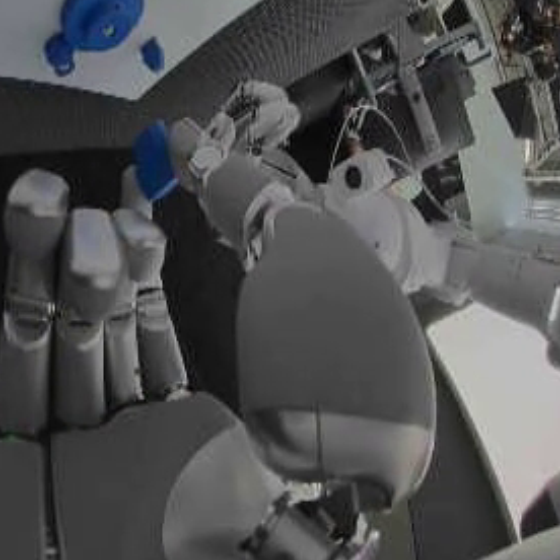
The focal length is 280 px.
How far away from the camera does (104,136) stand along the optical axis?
32.3cm

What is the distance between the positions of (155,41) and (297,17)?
0.743ft

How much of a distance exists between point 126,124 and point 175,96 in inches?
3.33

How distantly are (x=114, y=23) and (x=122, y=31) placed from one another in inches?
0.45

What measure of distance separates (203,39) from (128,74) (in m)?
0.092

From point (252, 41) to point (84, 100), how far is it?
0.779ft

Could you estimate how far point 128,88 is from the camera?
0.246 metres

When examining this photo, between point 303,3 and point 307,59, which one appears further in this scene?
point 307,59

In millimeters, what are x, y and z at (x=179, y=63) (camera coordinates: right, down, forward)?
(-109, -210, 271)

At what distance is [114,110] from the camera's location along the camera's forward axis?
0.899 ft

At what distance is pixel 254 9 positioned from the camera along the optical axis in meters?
0.249

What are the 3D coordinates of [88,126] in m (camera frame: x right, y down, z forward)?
(-0.236, -0.158, 0.263)

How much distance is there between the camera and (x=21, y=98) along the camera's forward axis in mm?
133

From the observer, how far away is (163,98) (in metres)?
0.333

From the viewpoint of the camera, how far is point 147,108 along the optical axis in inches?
13.06

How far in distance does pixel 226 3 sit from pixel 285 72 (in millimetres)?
373

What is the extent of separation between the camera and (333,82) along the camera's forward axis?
1437mm

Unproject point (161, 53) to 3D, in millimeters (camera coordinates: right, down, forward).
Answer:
(-98, -167, 197)

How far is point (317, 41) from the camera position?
1.484 feet
